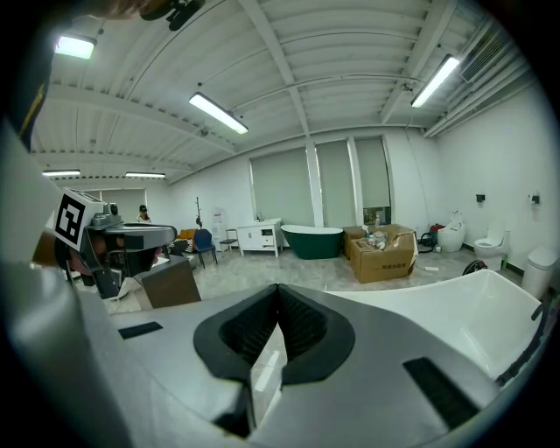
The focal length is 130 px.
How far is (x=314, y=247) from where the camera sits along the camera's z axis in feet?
7.886

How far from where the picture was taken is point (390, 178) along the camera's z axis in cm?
228.6

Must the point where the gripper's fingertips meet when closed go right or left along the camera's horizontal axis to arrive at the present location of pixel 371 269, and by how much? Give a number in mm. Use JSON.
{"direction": "right", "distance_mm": 1182}

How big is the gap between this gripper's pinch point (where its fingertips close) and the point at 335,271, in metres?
2.161

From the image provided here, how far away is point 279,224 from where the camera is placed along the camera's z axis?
3.086m

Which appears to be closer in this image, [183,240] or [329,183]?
[329,183]

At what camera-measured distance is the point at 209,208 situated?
3789 mm

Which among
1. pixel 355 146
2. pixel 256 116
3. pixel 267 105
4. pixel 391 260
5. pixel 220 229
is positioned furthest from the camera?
pixel 220 229

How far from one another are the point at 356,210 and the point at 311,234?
1247mm

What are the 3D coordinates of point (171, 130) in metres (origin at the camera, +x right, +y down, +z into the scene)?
(-2.047, -1.741, 1.756)

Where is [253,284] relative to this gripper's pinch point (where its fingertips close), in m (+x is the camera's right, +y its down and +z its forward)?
(-0.403, 0.880, 1.756)

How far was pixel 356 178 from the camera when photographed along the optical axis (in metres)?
2.524

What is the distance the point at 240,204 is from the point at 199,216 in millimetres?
1261

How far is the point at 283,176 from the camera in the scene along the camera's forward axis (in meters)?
3.108

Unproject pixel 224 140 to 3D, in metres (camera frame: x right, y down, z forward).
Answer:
(-1.306, -1.926, 2.647)

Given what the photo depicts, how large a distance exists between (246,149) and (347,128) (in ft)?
8.025

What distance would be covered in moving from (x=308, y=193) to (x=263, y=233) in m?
1.370

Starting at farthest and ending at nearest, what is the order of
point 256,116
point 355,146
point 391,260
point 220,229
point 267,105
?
point 220,229
point 355,146
point 256,116
point 267,105
point 391,260

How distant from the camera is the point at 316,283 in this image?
1715mm

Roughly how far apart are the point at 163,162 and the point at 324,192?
431.8cm

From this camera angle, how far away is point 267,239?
9.372ft

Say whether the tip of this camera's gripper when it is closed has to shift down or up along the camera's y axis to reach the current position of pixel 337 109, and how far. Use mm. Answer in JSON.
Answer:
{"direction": "up", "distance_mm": 2178}

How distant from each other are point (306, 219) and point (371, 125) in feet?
8.355

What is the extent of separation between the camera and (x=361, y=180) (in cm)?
254.8

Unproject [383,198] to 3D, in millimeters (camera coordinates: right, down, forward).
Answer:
(2270, -547, 2448)

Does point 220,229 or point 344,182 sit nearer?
point 344,182
